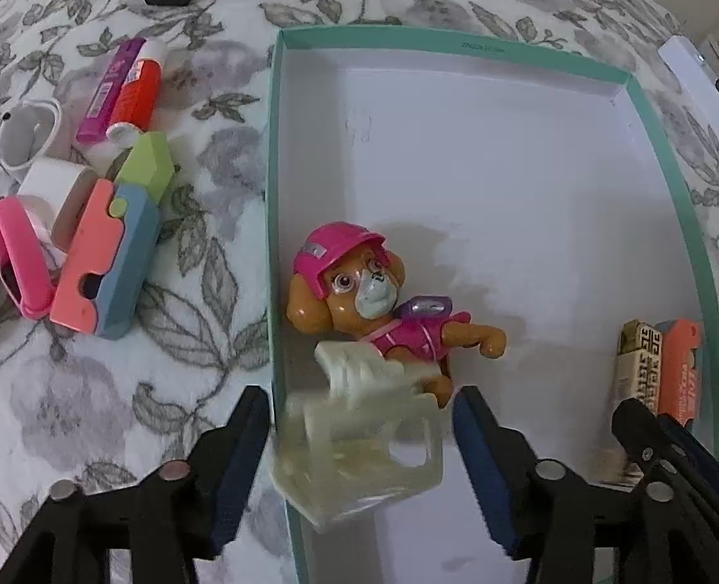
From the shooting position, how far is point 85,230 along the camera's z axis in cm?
14.9

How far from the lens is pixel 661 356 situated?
160mm

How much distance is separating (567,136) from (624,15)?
0.262 metres

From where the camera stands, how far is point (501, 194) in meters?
0.190

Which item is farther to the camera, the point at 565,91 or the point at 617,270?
the point at 565,91

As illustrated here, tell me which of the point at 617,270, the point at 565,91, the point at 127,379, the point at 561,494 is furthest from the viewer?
the point at 565,91

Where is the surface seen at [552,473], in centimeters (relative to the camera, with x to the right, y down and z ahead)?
(4.1, 3.8, 7.0)

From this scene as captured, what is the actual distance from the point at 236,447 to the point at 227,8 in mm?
277

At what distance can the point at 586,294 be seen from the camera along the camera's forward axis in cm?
18.1

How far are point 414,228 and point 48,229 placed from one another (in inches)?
6.90

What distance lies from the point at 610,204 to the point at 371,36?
0.168 meters

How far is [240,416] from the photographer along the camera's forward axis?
0.308 feet

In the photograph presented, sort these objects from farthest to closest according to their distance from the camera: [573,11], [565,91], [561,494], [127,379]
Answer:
[573,11]
[565,91]
[127,379]
[561,494]

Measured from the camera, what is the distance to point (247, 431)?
0.089 m

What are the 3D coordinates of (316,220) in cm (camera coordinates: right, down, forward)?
(-2.0, -3.3, 17.8)

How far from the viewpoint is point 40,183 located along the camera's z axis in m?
0.146

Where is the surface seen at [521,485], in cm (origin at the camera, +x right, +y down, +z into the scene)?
(3.3, 3.9, 6.9)

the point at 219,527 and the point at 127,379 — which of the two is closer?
the point at 219,527

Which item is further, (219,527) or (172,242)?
(172,242)

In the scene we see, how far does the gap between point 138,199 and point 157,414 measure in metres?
0.097

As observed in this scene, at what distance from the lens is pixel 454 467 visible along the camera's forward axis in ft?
0.512

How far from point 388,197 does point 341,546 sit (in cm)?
16.0

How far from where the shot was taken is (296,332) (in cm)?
16.1
